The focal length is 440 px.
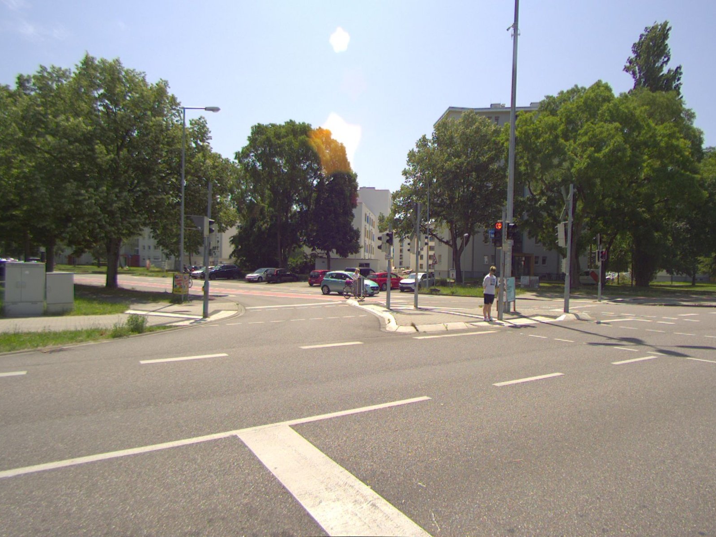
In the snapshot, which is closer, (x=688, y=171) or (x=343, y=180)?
(x=688, y=171)

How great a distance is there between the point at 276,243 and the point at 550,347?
57.7 metres

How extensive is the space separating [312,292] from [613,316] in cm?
1637

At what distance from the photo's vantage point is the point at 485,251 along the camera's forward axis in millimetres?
61928

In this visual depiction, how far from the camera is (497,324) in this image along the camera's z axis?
1256cm

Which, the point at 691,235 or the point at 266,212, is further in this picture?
the point at 266,212

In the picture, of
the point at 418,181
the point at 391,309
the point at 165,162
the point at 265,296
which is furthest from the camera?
the point at 418,181

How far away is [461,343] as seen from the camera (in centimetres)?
900

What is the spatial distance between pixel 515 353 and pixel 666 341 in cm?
423

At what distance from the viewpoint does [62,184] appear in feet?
65.8

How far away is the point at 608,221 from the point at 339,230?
3225 cm

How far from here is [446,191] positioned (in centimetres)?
4265

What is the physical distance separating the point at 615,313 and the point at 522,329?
6.73 metres

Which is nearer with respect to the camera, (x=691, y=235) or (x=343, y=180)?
(x=691, y=235)

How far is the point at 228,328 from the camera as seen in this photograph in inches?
432

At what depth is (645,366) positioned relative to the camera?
7.00 m

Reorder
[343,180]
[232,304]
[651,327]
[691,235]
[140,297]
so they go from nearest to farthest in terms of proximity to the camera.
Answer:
[651,327] < [232,304] < [140,297] < [691,235] < [343,180]

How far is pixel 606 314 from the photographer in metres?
15.5

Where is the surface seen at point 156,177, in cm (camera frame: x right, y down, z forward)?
(-1026, -443, 2247)

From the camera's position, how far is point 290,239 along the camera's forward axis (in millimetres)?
64854

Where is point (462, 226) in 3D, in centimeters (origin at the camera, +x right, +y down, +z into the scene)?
(1116, -438, 4731)

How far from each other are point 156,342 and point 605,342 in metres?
9.42

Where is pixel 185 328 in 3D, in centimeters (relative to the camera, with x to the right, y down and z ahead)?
(-432, 144, 1102)
